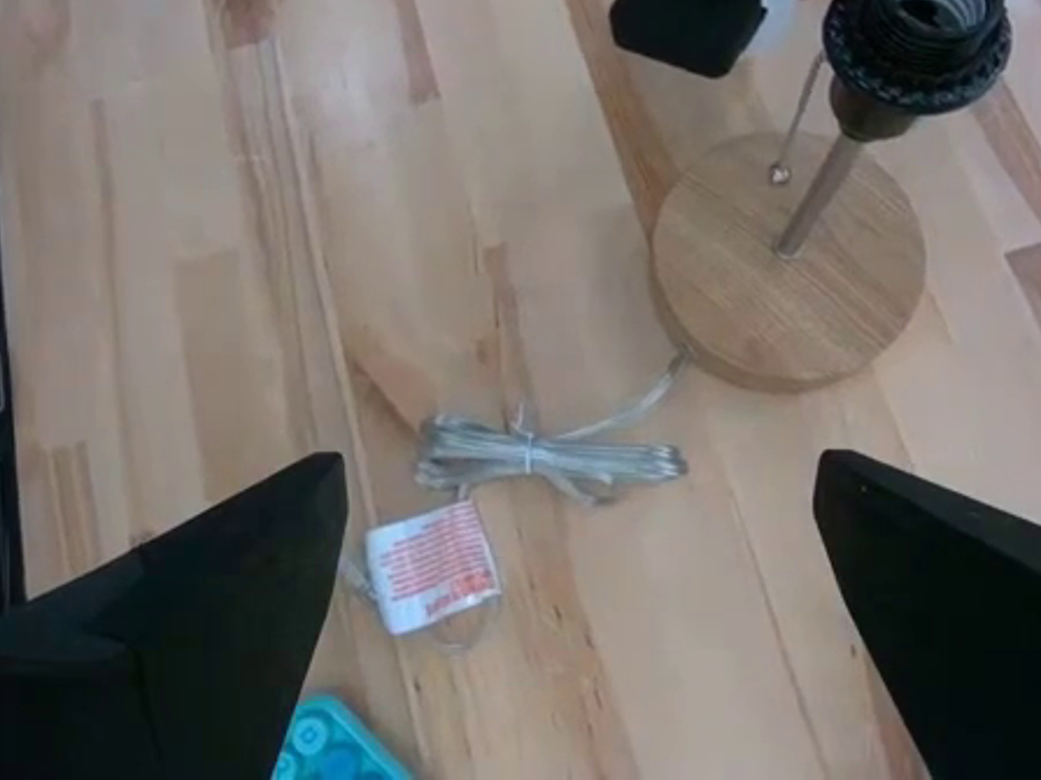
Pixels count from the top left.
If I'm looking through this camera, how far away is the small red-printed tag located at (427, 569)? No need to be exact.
The estimated depth of the small red-printed tag located at (427, 569) from the camera is 38 cm.
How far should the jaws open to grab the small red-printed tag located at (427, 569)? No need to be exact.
The small red-printed tag located at (427, 569) is roughly 6 cm across.
